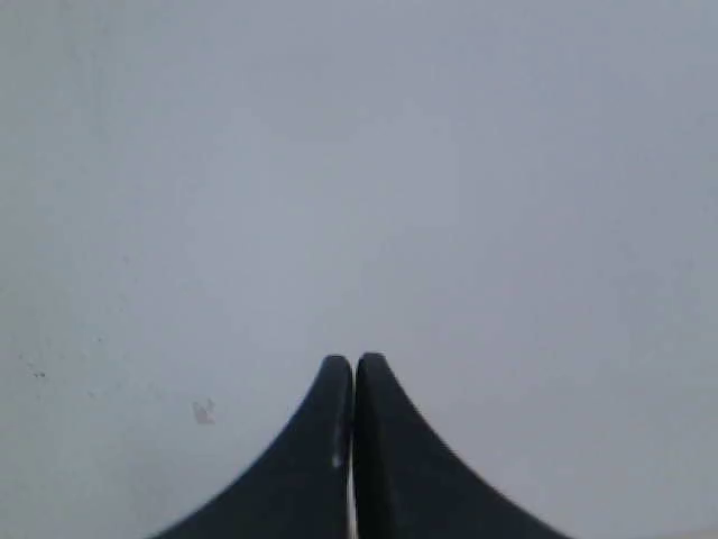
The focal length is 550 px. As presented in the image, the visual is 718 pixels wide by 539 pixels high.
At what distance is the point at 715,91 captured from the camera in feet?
1.163

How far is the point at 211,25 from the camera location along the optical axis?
0.350m

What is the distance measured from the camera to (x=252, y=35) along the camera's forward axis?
350mm

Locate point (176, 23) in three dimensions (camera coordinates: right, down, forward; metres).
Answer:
(-0.113, -0.141, 0.350)

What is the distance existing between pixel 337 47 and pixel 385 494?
12.63 inches

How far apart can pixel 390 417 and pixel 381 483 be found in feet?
0.046

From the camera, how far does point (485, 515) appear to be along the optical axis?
0.212 feet

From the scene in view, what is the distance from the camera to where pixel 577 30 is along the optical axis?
1.174 ft

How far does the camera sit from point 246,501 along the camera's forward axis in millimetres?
65

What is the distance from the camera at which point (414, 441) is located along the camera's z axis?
0.083 metres

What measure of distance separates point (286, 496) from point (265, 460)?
10 millimetres

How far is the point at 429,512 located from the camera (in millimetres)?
64

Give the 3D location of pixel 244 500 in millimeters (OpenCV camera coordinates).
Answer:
(-13, 30, 66)

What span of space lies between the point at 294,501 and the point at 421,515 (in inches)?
0.59

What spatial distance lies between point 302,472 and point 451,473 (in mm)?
20

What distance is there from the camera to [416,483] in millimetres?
71

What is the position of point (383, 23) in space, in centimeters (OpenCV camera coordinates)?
(1.7, -14.3, 35.5)
